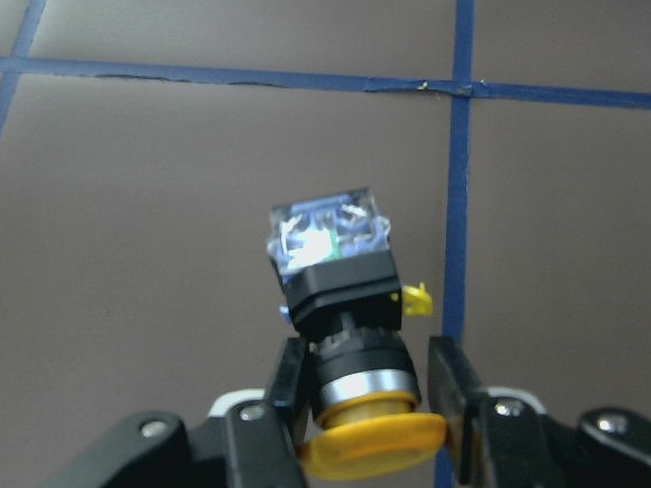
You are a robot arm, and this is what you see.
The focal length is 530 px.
Query: Estimate the camera's range to the point at (x=565, y=302). (Unit: cm)
Result: 22.2
Query: Estimate the camera's range to the point at (x=348, y=442). (Unit: cm)
Result: 12.0
Query: Estimate the camera's range to the point at (x=55, y=119). (Unit: cm)
Result: 27.8
